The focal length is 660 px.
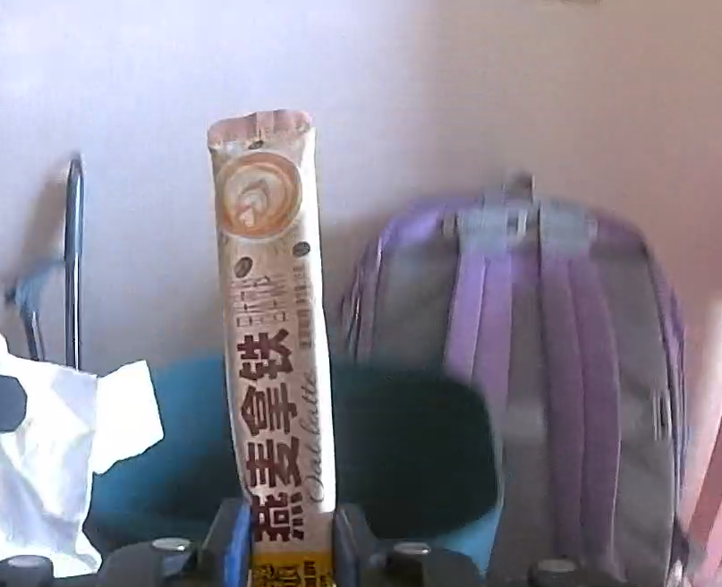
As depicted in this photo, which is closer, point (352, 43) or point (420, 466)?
point (420, 466)

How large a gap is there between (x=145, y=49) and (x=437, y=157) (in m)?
0.330

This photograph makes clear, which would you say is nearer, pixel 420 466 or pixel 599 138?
pixel 420 466

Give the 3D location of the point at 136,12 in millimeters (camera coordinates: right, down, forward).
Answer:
(-232, -308, 637)

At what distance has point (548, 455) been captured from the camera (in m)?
0.564

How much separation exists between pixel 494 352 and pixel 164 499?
1.016 feet

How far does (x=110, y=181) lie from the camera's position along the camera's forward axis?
68.6 centimetres

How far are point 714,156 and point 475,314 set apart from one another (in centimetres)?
36.3

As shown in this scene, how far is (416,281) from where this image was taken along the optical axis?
62.0cm

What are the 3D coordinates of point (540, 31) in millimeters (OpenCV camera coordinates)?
(192, -277, 640)

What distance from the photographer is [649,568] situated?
53.3 centimetres

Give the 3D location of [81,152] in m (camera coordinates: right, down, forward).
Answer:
(-0.306, -0.163, 0.677)

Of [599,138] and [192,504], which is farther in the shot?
[599,138]

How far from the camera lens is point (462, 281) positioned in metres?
0.595

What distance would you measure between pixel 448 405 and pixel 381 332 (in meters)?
0.181

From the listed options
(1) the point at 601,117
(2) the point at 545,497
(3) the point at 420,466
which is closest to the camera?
(3) the point at 420,466

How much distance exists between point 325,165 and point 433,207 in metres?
0.124

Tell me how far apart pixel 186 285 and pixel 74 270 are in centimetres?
12.8

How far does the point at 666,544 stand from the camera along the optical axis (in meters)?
0.540

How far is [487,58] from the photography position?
0.650m

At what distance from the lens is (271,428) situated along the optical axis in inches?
4.99

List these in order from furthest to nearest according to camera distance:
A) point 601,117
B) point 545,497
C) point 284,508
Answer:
1. point 601,117
2. point 545,497
3. point 284,508

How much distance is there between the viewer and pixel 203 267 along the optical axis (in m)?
0.712
